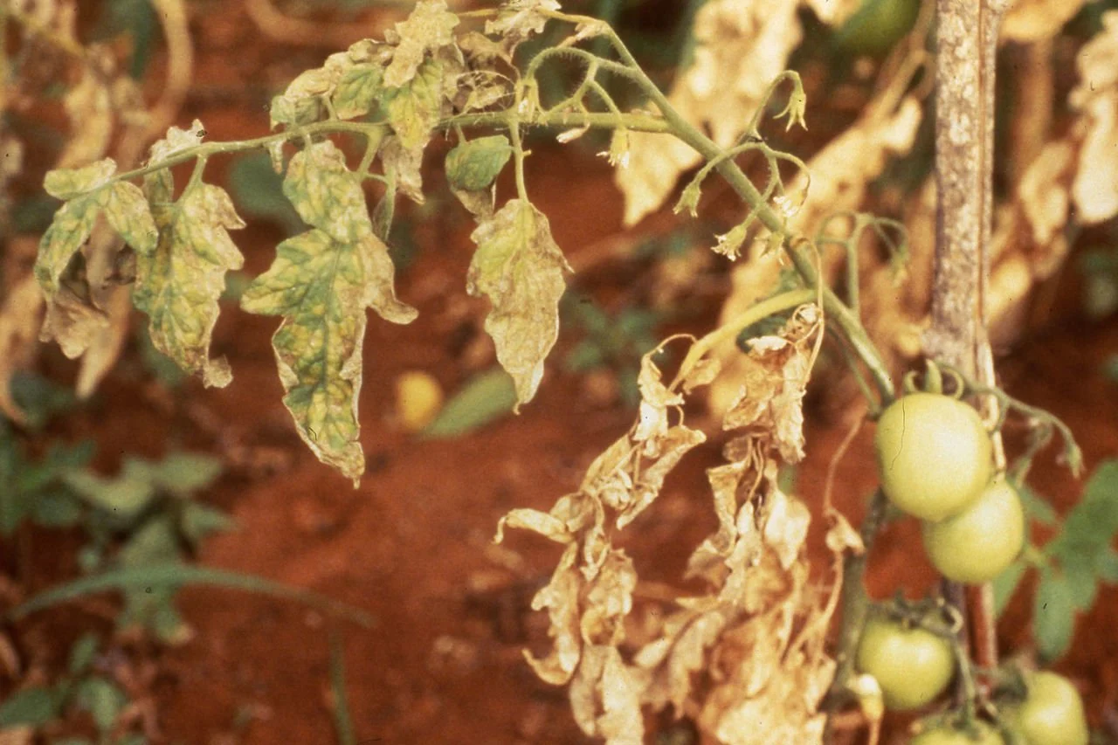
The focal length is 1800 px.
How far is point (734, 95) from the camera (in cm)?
84.3
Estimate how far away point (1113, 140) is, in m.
0.808
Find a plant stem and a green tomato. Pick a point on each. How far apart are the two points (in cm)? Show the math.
Plant stem: at (855, 601), depth: about 73.0 cm
Green tomato: at (933, 455), depth: about 66.1 cm
Gap across the image: about 6.4 cm
Depth gap = 73.0 - 66.1 = 6.9 cm
Straight-line distance = sqrt(gap across the image^2 + depth gap^2) = sqrt(6.4^2 + 6.9^2) = 9.4 cm
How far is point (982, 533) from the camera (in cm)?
69.3
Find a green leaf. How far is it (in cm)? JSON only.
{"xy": [327, 302], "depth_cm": 60.2}
